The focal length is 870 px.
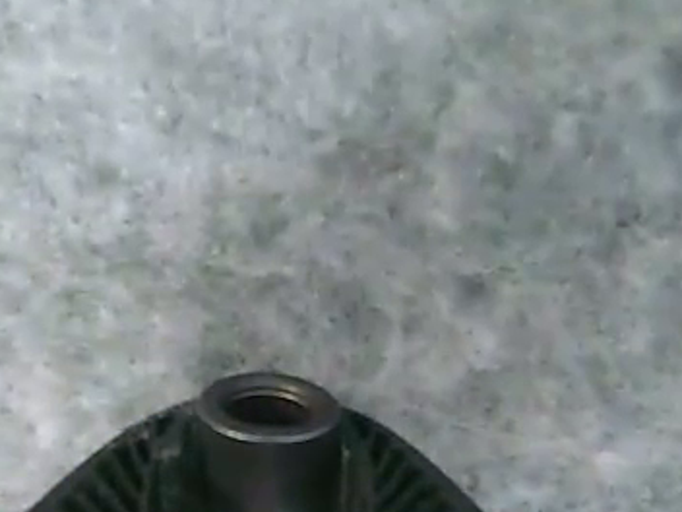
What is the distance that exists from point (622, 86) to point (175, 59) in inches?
2.32

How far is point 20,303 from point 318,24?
0.187 ft

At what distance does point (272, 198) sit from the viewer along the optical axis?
12.0cm

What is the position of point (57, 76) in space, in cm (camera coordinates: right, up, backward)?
(-3.7, 2.4, -11.6)

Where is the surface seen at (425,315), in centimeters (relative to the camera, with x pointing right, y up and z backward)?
(1.2, -0.8, -12.5)

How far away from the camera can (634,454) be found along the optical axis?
0.13m

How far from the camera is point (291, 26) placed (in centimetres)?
11.4

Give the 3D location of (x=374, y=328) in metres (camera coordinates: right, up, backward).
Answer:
(0.005, -0.010, -0.125)

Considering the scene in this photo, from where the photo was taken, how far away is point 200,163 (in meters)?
0.12

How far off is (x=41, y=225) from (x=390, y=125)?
0.164ft

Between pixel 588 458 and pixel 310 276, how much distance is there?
0.05 meters

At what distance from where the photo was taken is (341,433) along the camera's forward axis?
4.52 inches

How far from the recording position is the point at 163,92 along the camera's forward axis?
0.12m

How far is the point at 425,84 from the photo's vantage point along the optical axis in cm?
11.7

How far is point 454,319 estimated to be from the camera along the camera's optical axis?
0.409ft

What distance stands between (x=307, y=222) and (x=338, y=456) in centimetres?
3.2

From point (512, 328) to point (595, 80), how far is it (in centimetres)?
3.6

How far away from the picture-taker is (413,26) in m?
0.12
